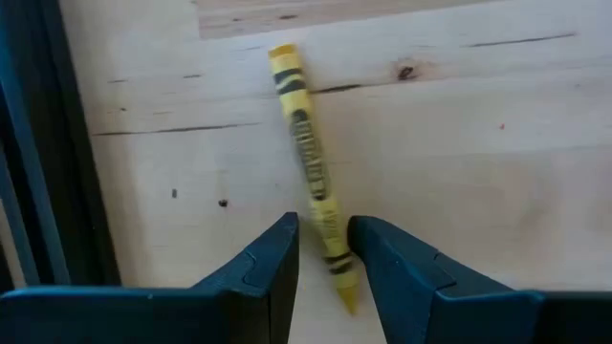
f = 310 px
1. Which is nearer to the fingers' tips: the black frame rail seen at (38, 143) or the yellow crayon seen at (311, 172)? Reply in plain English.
The yellow crayon.
